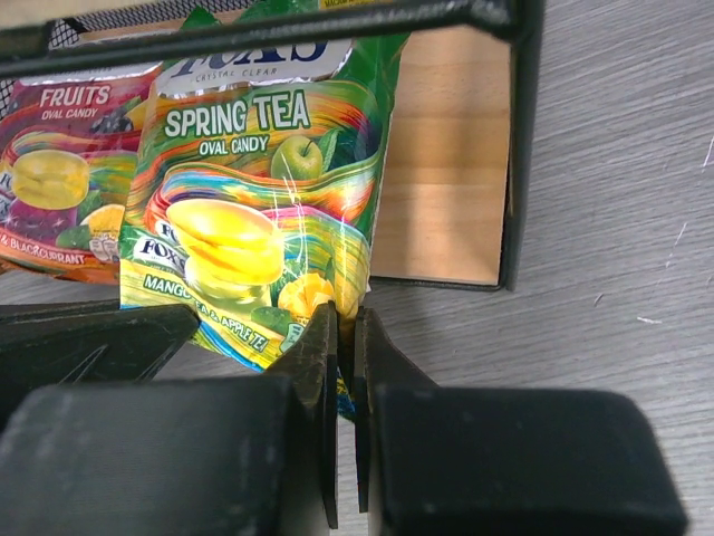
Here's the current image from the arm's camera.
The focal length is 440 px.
Question: Is the distance from the camera to the surface at (138, 75) smaller than the distance from the camera to the surface at (501, 283)? Answer yes or no.
Answer: No.

Question: Is the distance from the camera to the surface at (165, 187) smaller than the distance from the camera to the surface at (618, 68)? Answer yes or no.
Answer: Yes.

Question: How far is the surface at (691, 83) located from the surface at (165, 187), in metres? Tell me briefly.
Answer: Roughly 0.222 metres in a straight line.

Question: If I'm looking through this camera, how far away is the surface at (239, 327), in metres? Tell me briefly.
Answer: Maybe 0.171 metres.

Question: For this image, determine the depth of the surface at (691, 83). I need it in metres. Tell me briefly.
Answer: Estimated at 0.184 metres.

